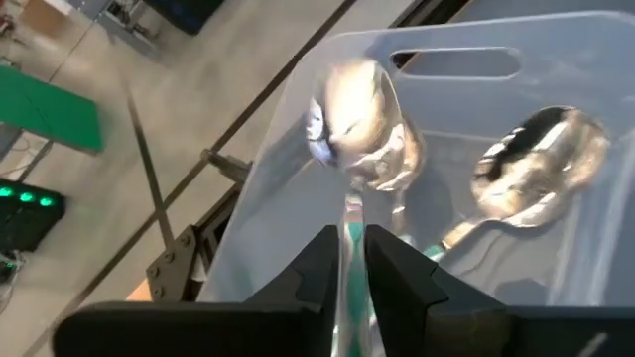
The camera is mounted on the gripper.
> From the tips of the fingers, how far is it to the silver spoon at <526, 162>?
3.8 in
